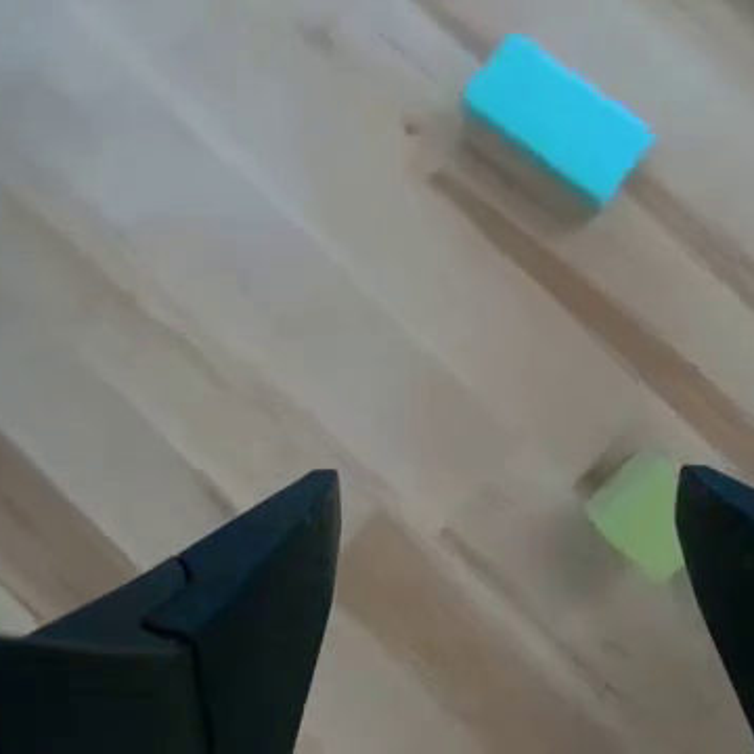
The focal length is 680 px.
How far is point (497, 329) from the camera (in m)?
0.244
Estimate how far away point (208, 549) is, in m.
0.077
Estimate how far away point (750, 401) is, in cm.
23.8
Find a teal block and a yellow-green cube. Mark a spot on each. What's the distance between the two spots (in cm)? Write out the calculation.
Teal block: at (558, 118), depth ≈ 22.6 cm
Yellow-green cube: at (637, 509), depth ≈ 21.2 cm
Difference in the image plane ≈ 13.0 cm
Depth difference = 22.6 − 21.2 = 1.4 cm
Total distance = √(difference in the image plane² + depth difference²) = √(13.0² + 1.4²) = 13.1 cm
